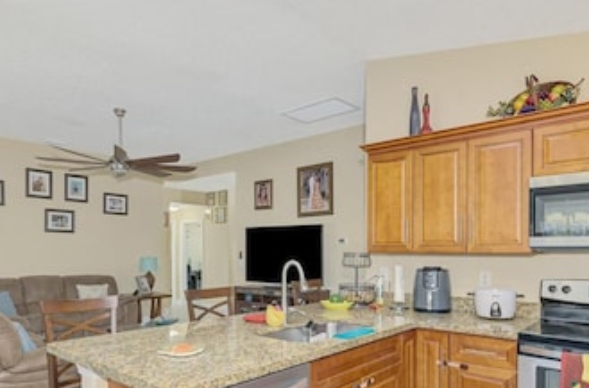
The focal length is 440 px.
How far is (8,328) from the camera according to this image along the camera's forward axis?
2916 millimetres

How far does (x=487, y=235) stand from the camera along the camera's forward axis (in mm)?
2906

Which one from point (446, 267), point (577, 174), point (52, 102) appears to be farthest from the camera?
point (52, 102)

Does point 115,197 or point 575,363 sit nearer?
point 575,363

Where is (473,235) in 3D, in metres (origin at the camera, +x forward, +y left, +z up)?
(2.96, -1.18, -0.30)

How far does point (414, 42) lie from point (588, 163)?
1438 millimetres

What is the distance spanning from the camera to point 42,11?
9.97 ft

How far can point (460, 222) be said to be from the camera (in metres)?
3.02

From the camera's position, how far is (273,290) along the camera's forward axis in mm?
6020

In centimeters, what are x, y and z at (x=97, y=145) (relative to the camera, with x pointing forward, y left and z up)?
(670, 294, 66)

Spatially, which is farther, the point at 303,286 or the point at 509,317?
the point at 303,286

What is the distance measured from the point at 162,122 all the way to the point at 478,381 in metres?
4.57

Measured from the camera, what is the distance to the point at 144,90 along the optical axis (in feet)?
14.7

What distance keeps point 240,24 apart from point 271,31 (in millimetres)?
227

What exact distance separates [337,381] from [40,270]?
5.83 m

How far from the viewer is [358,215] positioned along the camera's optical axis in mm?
5489

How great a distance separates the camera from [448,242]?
3048 mm

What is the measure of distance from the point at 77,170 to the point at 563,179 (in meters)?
6.37

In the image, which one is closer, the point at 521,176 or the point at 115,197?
the point at 521,176

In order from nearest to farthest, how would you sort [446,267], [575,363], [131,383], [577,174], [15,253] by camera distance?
[131,383]
[575,363]
[577,174]
[446,267]
[15,253]

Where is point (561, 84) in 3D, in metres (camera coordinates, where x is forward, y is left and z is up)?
(2.92, -1.66, 0.65)

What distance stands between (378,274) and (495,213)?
1036mm

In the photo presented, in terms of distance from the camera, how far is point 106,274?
23.1 feet
